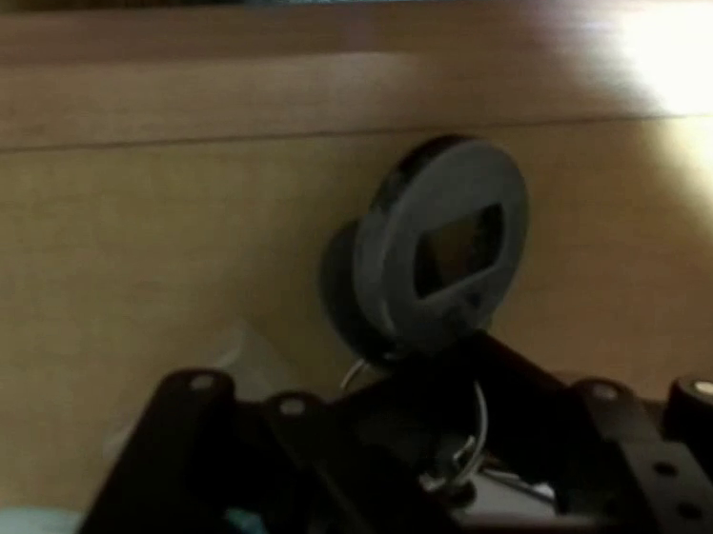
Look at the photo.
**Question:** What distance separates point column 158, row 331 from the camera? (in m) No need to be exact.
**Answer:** 0.17 m.

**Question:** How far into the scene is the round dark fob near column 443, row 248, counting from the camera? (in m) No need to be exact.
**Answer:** 0.16 m.

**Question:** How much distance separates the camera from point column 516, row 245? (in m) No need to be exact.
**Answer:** 0.16 m.

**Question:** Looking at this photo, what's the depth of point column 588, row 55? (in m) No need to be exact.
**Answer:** 0.16 m.

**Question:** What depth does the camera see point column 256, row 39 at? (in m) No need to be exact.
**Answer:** 0.15 m.

